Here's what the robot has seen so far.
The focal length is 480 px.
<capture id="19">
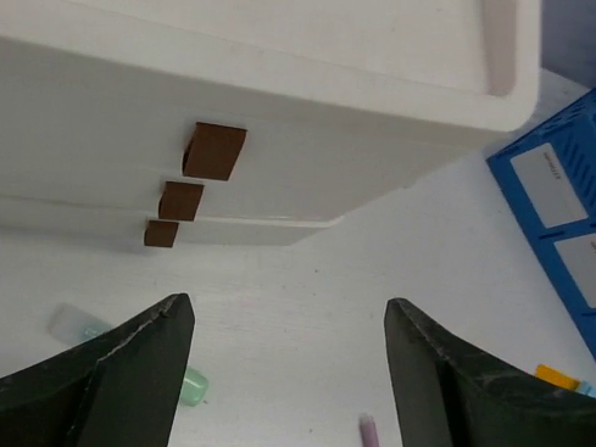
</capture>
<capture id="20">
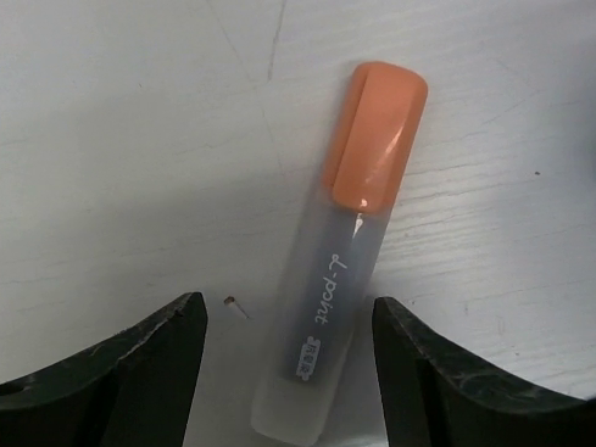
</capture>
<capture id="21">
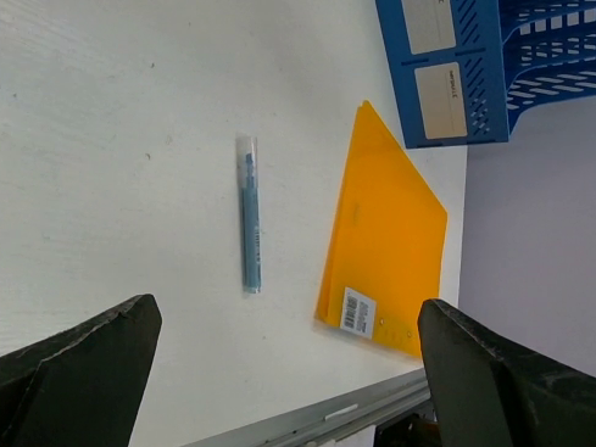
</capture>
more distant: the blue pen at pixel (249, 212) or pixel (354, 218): Pixel (354, 218)
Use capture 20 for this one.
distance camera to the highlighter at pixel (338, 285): 15.0 cm
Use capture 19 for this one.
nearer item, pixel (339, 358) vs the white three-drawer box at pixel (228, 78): The white three-drawer box at pixel (228, 78)
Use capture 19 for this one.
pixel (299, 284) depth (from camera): 42.2 cm
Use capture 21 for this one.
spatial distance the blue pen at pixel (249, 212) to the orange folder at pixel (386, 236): 25.1 cm
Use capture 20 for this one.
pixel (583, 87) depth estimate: 15.1 cm
